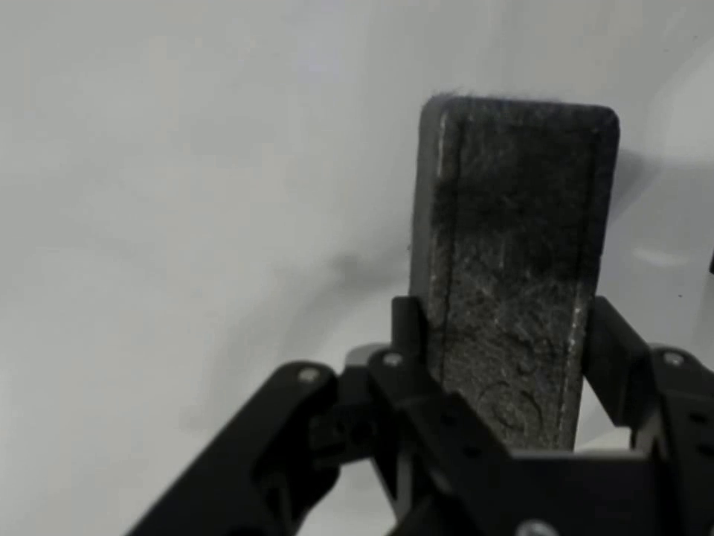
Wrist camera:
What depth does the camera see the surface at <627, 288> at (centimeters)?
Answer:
32.8 cm.
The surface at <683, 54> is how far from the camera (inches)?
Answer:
11.5 in.
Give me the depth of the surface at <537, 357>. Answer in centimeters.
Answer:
15.6 cm.
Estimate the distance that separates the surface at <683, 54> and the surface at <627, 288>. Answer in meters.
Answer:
0.137 m.
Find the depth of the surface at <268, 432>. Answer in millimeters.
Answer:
100 mm.
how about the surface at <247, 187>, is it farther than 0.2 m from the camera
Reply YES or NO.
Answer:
YES.
